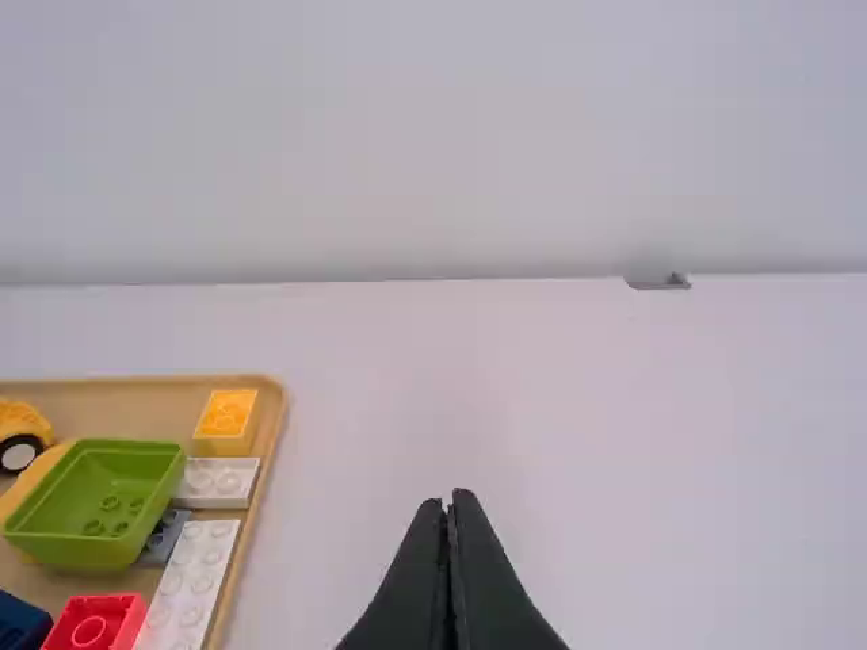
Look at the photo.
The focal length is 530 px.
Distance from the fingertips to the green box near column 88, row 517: 27.9 centimetres.
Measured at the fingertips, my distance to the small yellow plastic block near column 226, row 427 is 29.0 centimetres.
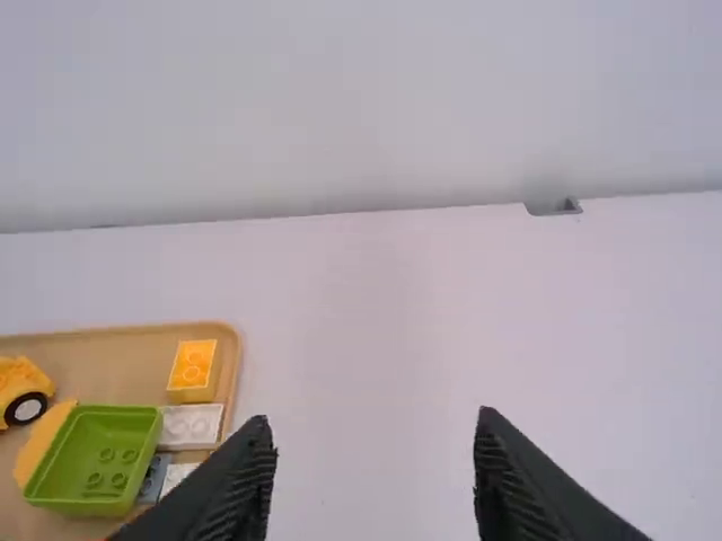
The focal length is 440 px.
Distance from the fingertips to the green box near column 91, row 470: 29.2 centimetres.
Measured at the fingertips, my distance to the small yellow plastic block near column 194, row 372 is 29.8 centimetres.
